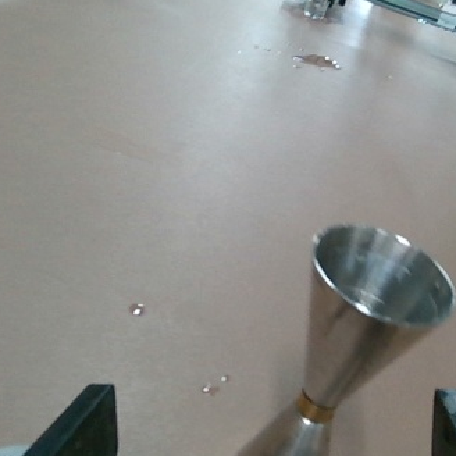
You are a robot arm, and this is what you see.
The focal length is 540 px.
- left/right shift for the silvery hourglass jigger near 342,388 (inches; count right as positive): 0.9
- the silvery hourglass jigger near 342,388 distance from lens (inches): 7.2
